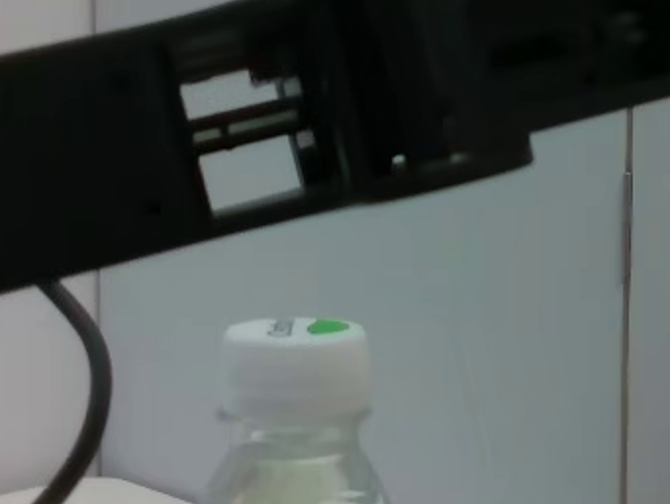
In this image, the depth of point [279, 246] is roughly 0.67 meters.
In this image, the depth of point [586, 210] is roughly 0.52 meters.
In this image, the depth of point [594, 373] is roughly 0.53 meters.
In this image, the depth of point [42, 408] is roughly 0.79 meters.
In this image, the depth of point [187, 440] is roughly 0.75 meters.
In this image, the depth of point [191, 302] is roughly 0.73 meters.
